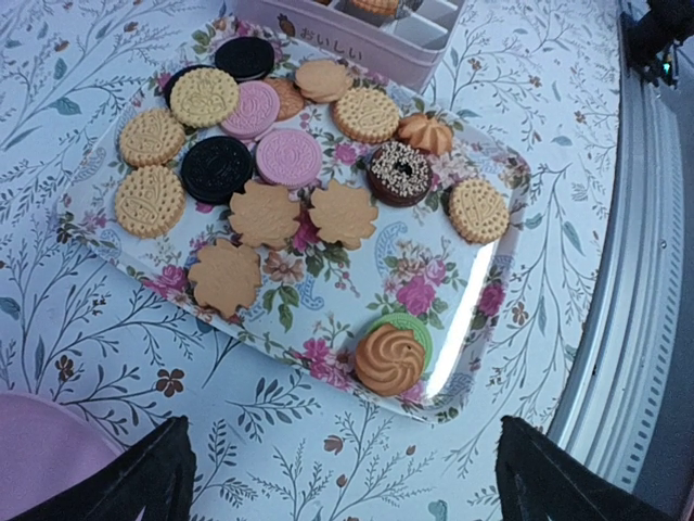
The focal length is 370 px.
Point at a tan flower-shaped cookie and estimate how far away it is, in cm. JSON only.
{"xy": [343, 212], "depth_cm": 22.2}
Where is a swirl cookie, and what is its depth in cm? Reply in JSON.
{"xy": [388, 360], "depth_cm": 19.6}
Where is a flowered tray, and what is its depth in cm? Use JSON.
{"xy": [323, 292], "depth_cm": 22.3}
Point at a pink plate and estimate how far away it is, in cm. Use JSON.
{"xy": [51, 449], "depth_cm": 16.1}
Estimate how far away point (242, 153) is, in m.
0.222
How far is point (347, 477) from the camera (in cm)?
19.8
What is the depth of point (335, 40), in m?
0.246
